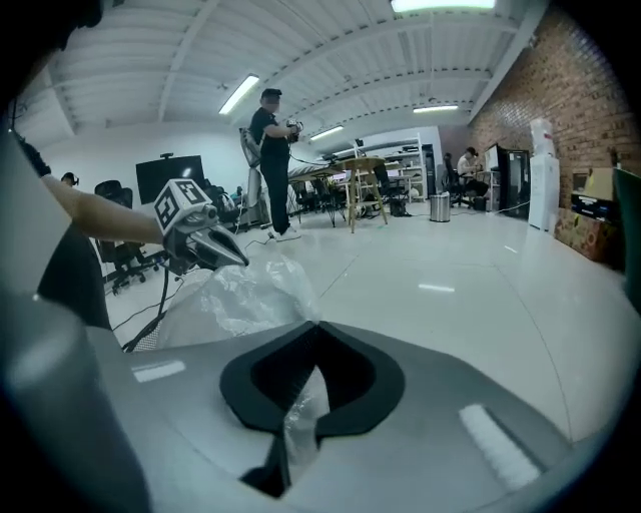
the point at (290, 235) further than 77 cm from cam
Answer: Yes
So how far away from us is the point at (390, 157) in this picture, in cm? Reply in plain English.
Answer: The range from the camera to the point at (390, 157) is 374.2 cm.
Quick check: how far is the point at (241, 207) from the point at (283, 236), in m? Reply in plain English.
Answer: distance from the point at (241, 207) to the point at (283, 236) is roughly 1.687 m
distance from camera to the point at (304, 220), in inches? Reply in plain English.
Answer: Seen from the camera, the point at (304, 220) lies at a depth of 112.7 in.
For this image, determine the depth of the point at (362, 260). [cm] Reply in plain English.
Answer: In camera coordinates, the point at (362, 260) has a depth of 88.0 cm.
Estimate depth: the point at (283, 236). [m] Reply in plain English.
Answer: Looking through the camera, the point at (283, 236) is about 1.807 m away.
